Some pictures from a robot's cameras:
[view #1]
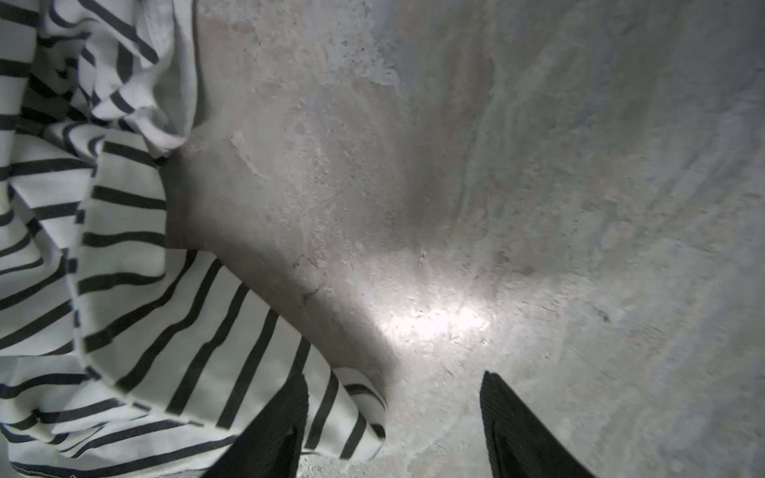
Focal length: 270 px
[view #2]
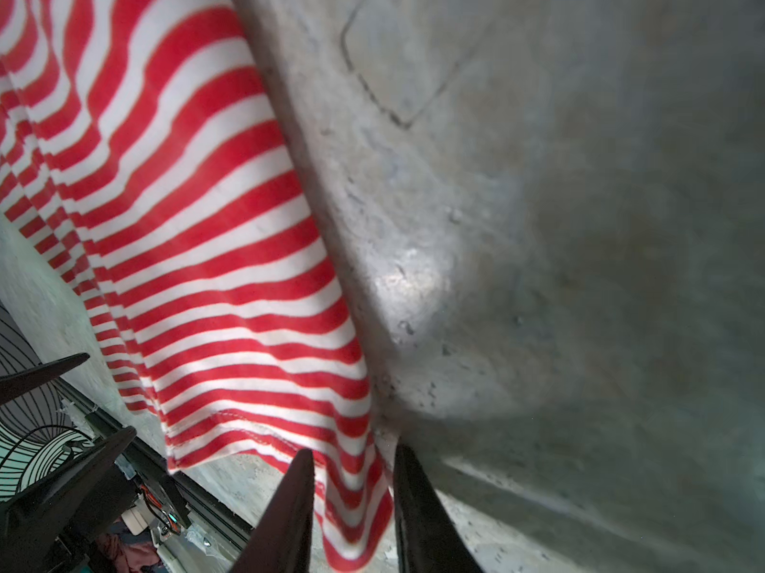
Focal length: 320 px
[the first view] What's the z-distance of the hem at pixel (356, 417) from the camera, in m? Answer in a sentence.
It's about 0.13 m away.

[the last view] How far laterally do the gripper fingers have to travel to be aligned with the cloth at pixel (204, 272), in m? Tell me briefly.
Looks like 0.04 m left.

